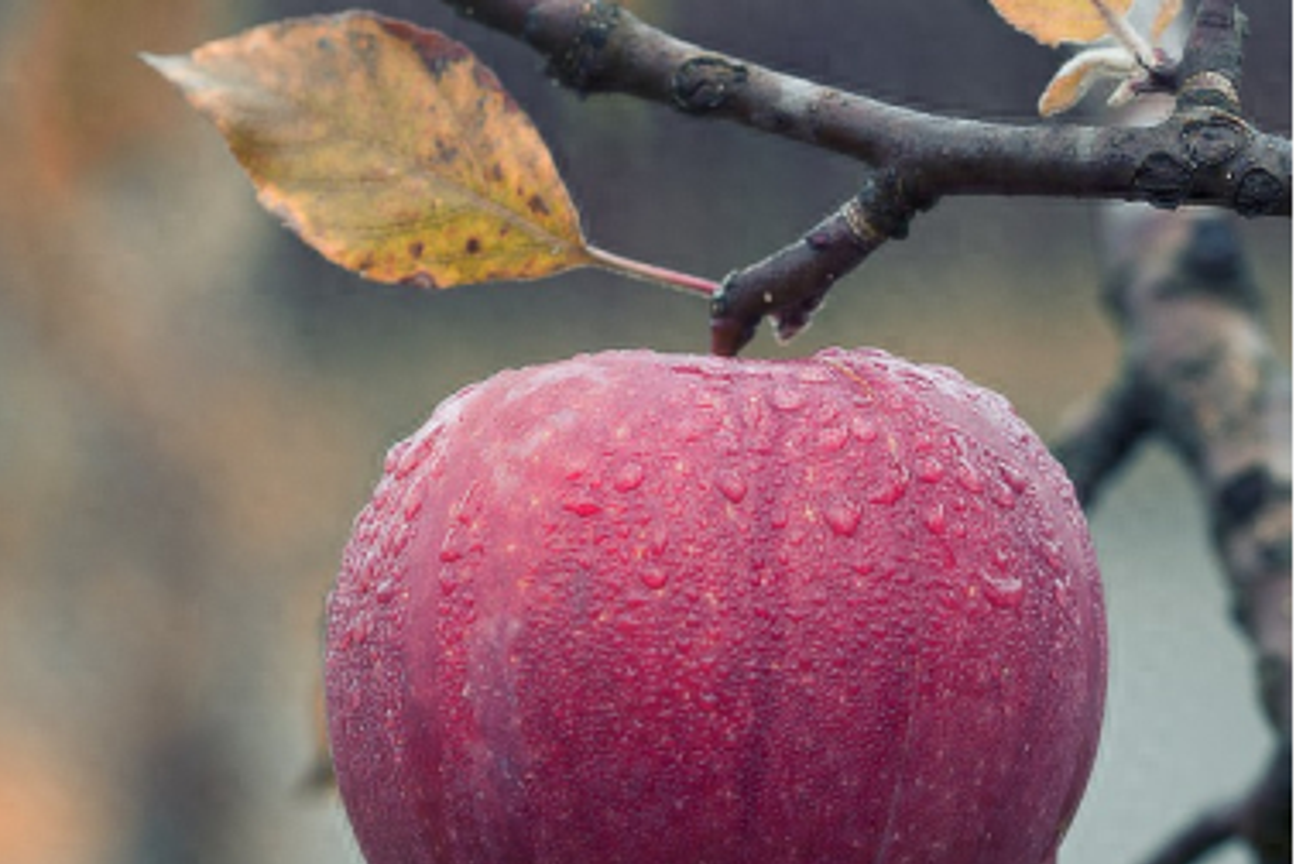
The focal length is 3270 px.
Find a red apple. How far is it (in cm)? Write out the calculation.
Location: (718, 694)
Edge pixels: (334, 756), (1102, 625)
Span in pixels = √((1102 - 334)² + (756 - 625)²) = 779 px
True span ≈ 7.7 cm
Distance from the camera = focal length · true span / span in pixels = 3270 · 7.7 / 779 = 32.3 cm
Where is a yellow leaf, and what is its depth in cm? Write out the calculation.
Location: (385, 149)
Edge pixels: (149, 60), (588, 255)
Span in pixels = √((588 - 149)² + (255 - 60)²) = 480 px
True span ≈ 5.0 cm
Distance from the camera = focal length · true span / span in pixels = 3270 · 5.0 / 480 = 34.1 cm
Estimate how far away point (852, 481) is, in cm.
32.2
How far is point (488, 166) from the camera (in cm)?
34.3
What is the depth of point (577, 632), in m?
0.32
